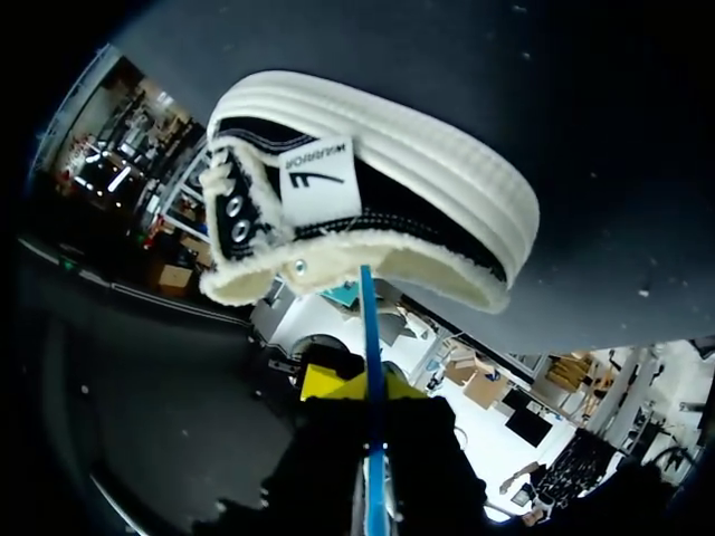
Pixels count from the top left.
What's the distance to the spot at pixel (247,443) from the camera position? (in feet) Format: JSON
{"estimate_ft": 8.1}
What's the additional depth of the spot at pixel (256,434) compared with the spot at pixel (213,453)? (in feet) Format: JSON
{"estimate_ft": 3.2}
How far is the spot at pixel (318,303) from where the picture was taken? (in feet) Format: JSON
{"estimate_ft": 13.0}
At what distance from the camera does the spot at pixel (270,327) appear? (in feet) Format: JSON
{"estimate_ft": 13.2}
